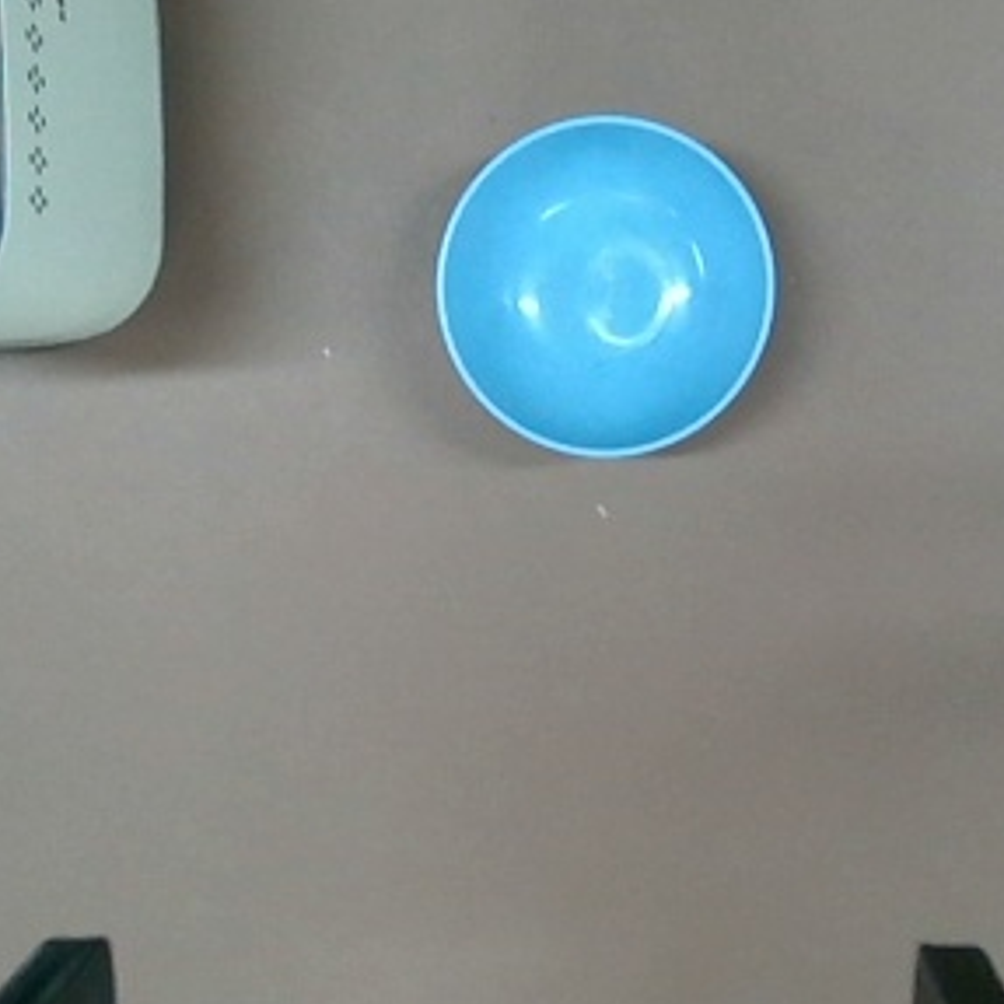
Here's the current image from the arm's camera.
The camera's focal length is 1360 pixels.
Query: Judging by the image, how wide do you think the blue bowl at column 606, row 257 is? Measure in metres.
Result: ~0.14 m.
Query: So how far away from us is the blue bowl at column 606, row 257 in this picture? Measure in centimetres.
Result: ~57 cm.
